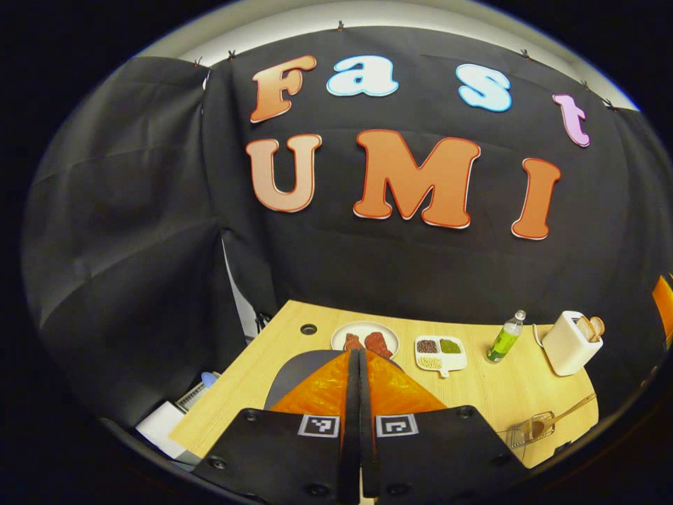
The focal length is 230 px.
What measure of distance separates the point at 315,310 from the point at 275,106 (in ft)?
2.954

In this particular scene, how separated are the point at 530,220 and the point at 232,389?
100.0cm

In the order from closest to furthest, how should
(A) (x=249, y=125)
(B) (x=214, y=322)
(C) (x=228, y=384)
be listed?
(C) (x=228, y=384)
(A) (x=249, y=125)
(B) (x=214, y=322)

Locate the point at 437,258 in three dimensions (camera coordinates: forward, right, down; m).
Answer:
(0.667, 0.324, 0.021)

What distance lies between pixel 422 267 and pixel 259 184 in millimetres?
702

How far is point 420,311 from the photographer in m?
0.768

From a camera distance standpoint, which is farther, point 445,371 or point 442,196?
point 442,196

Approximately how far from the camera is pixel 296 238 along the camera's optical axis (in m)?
0.835

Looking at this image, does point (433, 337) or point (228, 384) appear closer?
point (228, 384)

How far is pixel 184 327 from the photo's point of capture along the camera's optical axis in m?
0.752

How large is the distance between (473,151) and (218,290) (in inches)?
47.55

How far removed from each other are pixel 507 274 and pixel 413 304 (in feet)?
1.201

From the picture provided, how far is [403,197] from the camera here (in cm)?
63.1

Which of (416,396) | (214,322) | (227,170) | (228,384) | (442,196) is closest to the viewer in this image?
(416,396)

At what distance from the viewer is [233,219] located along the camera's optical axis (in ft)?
3.078

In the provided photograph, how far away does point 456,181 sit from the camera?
21.71 inches

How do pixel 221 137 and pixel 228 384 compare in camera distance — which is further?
pixel 221 137

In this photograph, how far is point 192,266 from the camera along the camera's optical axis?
79.7 centimetres

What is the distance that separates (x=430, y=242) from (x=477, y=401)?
554mm

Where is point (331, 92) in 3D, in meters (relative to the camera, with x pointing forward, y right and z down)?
(0.570, -0.029, -0.610)

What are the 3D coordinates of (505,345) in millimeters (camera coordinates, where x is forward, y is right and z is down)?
(434, 456, 290)

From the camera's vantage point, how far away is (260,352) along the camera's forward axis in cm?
57.8

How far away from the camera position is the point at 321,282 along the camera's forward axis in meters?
0.876
